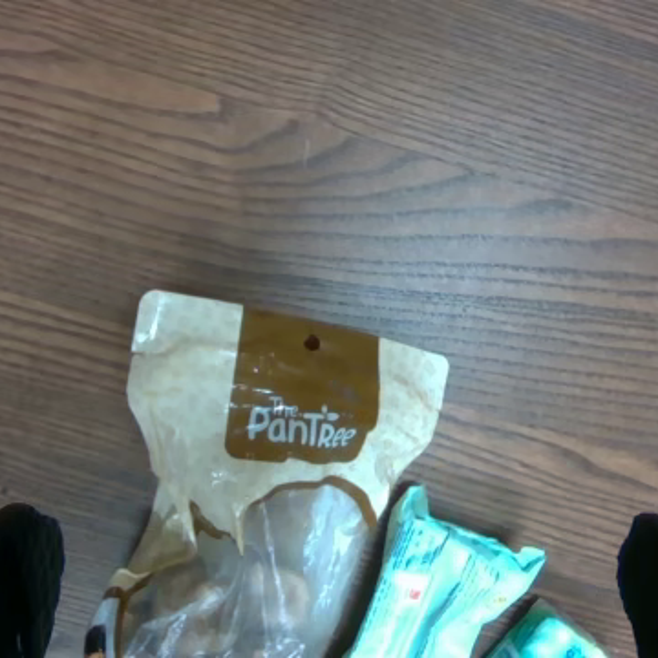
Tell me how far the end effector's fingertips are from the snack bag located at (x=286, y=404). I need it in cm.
The snack bag located at (x=286, y=404) lies roughly 15.9 cm from the fingertips.
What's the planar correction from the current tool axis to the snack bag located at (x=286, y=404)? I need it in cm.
The in-plane displacement from the gripper axis to the snack bag located at (x=286, y=404) amounts to 2.0 cm to the left and 6.8 cm down.
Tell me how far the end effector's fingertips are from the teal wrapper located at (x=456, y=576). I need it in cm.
The teal wrapper located at (x=456, y=576) lies roughly 20.8 cm from the fingertips.
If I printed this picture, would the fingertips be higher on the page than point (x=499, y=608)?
Yes.
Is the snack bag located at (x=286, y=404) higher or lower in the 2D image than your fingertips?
In the 2D image, the snack bag located at (x=286, y=404) appears higher than the fingertips.
